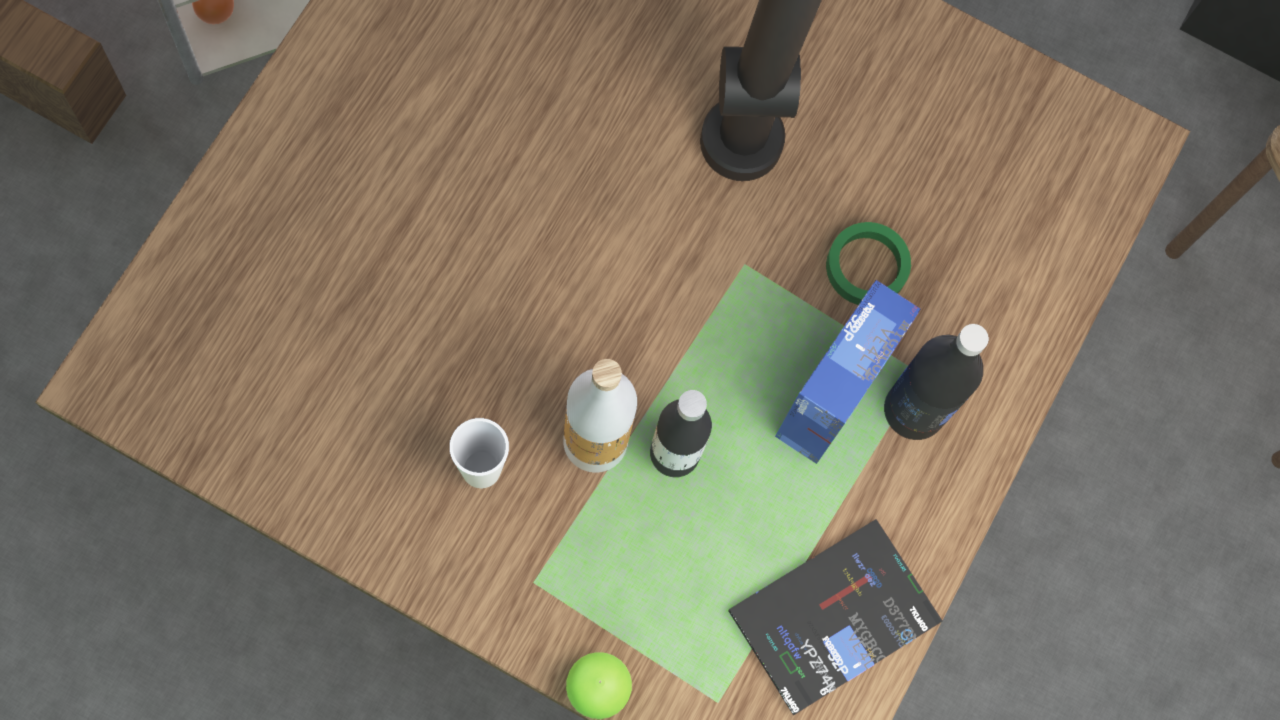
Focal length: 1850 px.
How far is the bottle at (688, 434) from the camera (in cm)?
202.5
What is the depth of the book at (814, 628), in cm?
218.0
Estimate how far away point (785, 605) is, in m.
2.137
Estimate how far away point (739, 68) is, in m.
2.073
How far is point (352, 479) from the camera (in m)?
2.162
